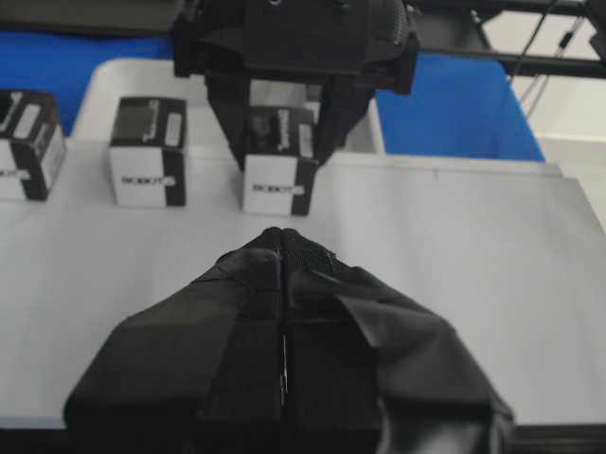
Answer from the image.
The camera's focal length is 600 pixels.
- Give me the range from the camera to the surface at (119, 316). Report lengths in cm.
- About 37.0 centimetres from the camera.
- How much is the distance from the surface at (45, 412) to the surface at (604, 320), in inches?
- Just about 13.8 inches.
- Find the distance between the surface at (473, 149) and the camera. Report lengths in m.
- Depth: 0.625 metres.
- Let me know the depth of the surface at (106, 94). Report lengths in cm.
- Close to 59.9 centimetres.
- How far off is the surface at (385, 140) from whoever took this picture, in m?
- The surface at (385, 140) sits about 0.621 metres away.
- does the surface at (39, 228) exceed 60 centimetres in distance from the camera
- no
